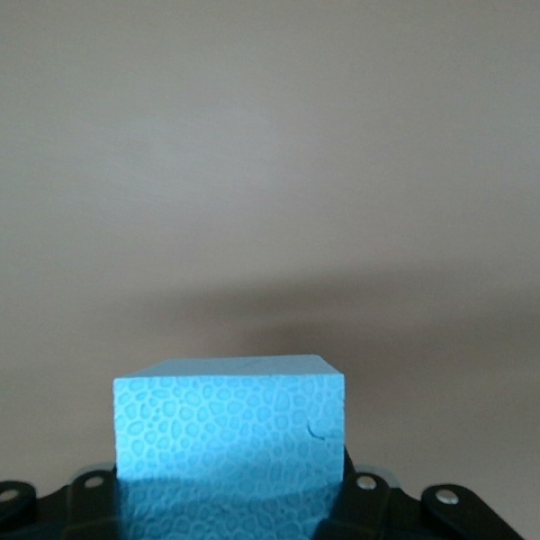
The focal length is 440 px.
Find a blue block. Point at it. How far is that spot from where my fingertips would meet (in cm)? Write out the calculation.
Where the fingertips would meet: pixel (241, 439), depth ≈ 16.4 cm
Blue block: pixel (228, 443), depth ≈ 11.4 cm
Ahead = object depth - fingertip depth = 11.4 - 16.4 = -5.0 cm
Right of the fingertips ≈ 0.0 cm
Down from the fingertips ≈ -1.8 cm
Straight-line distance = √(ahead² + right² + down²) = √((-5.0)² + 0.0² + (-1.8)²) = 5.3 cm
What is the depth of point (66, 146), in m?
0.300
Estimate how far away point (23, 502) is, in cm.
10.5
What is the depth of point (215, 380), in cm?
11.6
